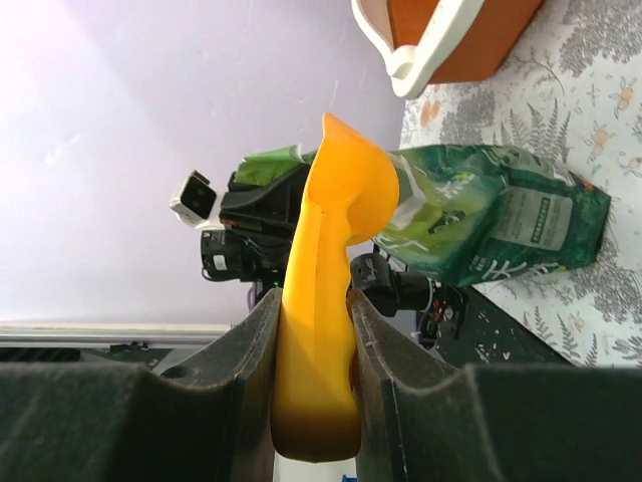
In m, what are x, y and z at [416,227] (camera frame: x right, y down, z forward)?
(0.076, -0.014, 0.312)

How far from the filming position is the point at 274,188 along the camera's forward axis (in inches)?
15.96

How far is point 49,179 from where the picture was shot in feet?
2.646

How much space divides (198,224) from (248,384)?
1.378 feet

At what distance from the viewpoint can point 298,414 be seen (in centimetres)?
10.0

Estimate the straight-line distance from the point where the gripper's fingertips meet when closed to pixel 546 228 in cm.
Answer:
25.7

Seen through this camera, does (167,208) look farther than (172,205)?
Yes

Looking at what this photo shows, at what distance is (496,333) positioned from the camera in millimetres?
472

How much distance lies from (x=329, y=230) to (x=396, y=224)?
16.8cm

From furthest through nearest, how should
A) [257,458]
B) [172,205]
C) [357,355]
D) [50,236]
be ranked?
[50,236], [172,205], [357,355], [257,458]

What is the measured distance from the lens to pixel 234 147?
839mm

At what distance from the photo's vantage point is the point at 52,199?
818mm

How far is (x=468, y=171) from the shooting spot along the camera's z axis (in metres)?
0.317

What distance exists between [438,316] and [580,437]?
60.6cm

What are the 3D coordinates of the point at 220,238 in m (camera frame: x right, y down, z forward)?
(-0.127, -0.009, 0.495)

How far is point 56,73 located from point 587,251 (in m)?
0.914

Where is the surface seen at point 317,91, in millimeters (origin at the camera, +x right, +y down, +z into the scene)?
(-8, -324, 830)

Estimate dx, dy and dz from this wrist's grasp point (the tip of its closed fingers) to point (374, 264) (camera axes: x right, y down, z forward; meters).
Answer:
(0.082, 0.010, 0.447)

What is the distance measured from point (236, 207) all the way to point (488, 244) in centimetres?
25.5

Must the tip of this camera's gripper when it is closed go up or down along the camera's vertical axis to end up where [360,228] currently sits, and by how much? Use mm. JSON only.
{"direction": "up", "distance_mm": 27}

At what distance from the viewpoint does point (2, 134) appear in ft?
2.527

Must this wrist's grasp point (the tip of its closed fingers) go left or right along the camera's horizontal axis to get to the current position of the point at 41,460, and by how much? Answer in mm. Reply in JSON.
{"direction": "left", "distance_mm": 20}

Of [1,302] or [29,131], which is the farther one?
[1,302]

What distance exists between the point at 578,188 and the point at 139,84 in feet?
2.566

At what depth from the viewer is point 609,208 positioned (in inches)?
12.73

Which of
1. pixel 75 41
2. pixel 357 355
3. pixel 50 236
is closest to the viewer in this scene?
pixel 357 355

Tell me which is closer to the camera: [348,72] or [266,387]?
[266,387]
